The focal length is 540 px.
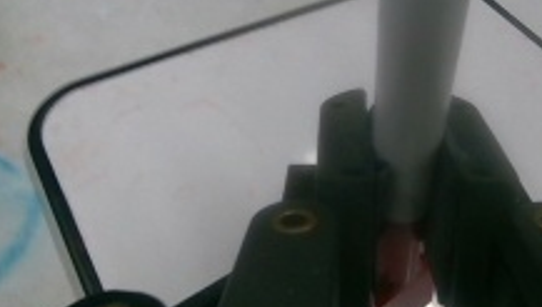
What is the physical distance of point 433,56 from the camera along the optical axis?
0.071 meters

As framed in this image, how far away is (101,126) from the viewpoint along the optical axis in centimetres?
15.4

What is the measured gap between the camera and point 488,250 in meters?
0.075

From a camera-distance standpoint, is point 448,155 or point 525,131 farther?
point 525,131

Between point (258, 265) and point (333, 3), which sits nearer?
point (258, 265)

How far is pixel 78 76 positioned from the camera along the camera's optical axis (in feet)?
0.559

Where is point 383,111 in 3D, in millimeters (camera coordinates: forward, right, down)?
(81, 17, -6)

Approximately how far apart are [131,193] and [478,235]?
0.301ft

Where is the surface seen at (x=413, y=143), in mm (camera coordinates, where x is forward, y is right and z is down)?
(83, 22, -2)

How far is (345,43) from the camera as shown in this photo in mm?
176

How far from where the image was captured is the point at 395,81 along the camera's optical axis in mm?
76

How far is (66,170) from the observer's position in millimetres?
146

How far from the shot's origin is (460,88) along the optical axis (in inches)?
6.46

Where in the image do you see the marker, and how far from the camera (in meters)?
[435, 11], 0.066 meters

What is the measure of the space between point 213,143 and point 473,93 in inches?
3.18

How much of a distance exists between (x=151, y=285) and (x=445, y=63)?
0.084m

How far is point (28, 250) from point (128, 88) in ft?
0.168

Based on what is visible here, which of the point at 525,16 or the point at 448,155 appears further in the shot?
the point at 525,16
